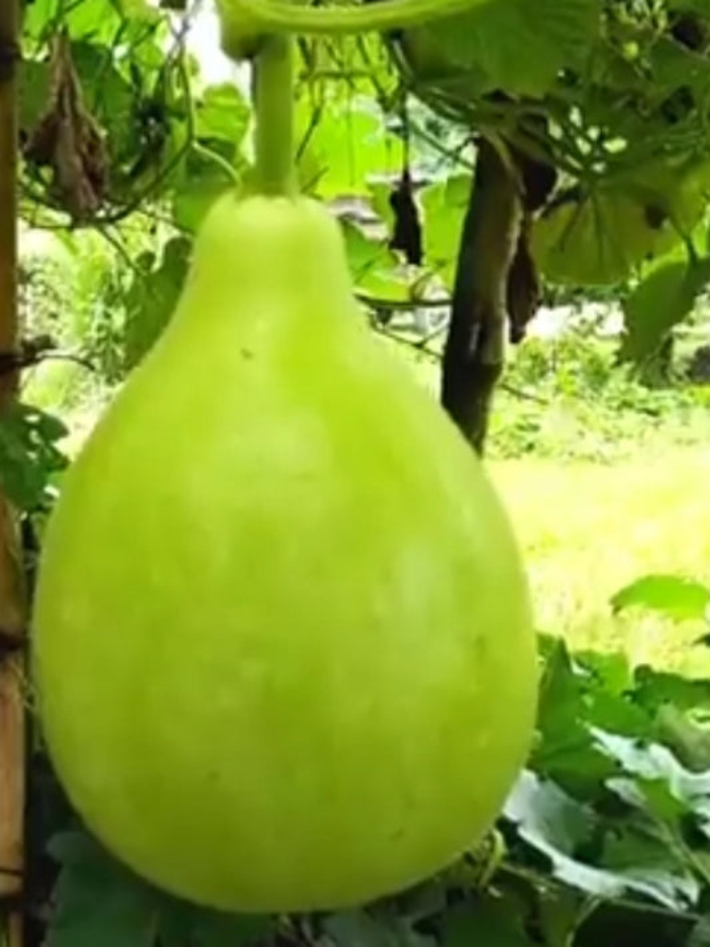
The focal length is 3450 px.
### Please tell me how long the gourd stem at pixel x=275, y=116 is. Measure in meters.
Probably 0.062 m.

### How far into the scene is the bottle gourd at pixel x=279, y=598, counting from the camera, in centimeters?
The bottle gourd at pixel x=279, y=598 sits about 132.3 cm away.

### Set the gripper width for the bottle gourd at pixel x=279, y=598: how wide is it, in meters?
I'd estimate 0.191 m.

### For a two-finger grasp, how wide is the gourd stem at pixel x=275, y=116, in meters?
Close to 0.014 m.

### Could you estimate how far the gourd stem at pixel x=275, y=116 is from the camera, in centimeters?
Approximately 133.9 cm.

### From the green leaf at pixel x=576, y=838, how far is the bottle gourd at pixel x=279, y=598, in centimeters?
Just about 61.2 cm.

